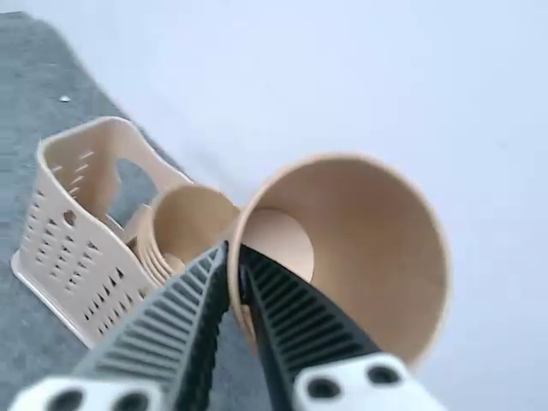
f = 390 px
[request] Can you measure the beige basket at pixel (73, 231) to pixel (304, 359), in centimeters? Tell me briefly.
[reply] My estimate is 21.8 cm.
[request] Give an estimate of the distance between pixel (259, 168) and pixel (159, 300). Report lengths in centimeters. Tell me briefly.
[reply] Approximately 36.3 cm.
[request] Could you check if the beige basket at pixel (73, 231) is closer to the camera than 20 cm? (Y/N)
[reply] N
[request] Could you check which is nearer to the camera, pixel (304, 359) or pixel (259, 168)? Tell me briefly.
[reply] Pixel (304, 359) is closest.
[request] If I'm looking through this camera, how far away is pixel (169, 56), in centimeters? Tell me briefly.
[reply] Its depth is about 44.1 cm.
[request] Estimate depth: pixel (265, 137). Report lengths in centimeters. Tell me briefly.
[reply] Depth: 43.5 cm.
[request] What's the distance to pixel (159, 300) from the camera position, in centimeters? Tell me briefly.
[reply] Looks like 10.2 cm.
